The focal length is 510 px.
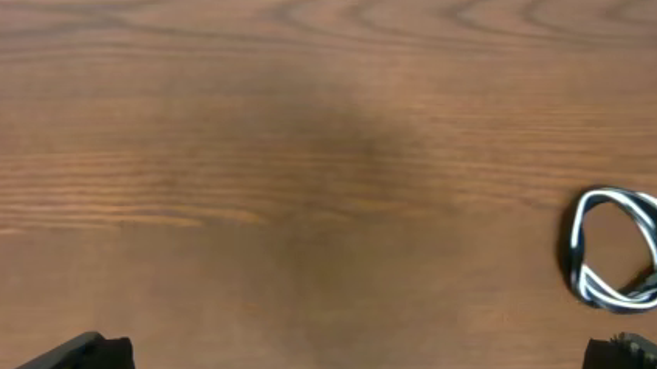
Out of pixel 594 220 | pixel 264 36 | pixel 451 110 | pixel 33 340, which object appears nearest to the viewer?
pixel 33 340

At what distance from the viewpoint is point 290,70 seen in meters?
0.542

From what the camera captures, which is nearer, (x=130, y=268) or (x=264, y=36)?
(x=130, y=268)

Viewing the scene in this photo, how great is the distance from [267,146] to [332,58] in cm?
12.7

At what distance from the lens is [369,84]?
53.4cm

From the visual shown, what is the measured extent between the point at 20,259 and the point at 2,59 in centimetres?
23.1

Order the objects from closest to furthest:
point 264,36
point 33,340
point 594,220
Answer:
point 33,340 < point 594,220 < point 264,36

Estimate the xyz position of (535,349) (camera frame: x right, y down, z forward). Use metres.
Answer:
(0.177, 0.141, 0.418)

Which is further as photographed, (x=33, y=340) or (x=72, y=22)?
(x=72, y=22)

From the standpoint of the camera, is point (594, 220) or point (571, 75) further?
point (571, 75)

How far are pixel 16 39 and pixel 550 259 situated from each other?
0.596m

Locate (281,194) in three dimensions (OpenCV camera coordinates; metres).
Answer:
(-0.043, 0.010, 0.481)

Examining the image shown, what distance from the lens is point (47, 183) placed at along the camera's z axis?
1.603 ft

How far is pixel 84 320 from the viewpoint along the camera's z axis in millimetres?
435

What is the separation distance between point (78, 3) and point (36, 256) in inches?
11.64

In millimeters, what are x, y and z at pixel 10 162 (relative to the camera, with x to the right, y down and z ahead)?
(-303, -21, 499)

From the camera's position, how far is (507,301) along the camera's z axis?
43.5 centimetres

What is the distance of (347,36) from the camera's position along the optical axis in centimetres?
56.1

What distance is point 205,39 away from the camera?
0.561m

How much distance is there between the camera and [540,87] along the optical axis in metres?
0.532

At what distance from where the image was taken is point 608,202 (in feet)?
1.531

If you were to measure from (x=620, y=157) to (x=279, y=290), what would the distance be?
14.38 inches

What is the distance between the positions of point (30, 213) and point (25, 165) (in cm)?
5.2
